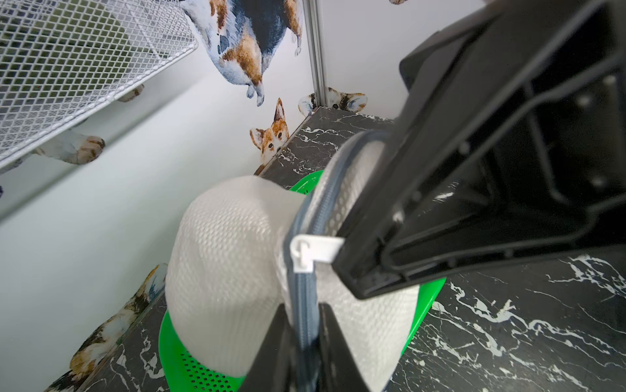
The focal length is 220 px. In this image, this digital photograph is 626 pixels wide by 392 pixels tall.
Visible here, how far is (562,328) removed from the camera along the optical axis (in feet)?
1.00

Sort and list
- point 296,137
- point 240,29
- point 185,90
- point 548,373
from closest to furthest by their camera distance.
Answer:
point 548,373, point 185,90, point 240,29, point 296,137

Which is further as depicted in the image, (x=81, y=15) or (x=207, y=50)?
(x=207, y=50)

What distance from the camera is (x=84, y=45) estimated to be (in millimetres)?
197

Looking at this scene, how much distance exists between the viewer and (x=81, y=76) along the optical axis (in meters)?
0.20

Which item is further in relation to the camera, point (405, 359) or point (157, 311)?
point (157, 311)

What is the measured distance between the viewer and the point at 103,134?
1.035 ft

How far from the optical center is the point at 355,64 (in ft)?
2.11

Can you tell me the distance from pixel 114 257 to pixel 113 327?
0.14 meters

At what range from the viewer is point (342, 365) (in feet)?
0.20

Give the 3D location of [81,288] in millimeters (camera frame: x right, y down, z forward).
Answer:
(-349, 141, 340)

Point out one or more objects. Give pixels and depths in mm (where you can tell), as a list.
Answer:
- basket (189, 370): 292 mm
- laundry bag (230, 271)

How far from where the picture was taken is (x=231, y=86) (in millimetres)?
474

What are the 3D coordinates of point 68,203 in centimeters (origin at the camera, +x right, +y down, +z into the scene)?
(-32.8, 1.5, 30.1)

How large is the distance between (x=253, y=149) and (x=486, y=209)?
0.56 metres

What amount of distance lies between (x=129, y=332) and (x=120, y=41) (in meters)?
0.45

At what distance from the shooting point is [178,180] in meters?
0.43

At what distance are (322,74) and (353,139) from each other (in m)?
0.70
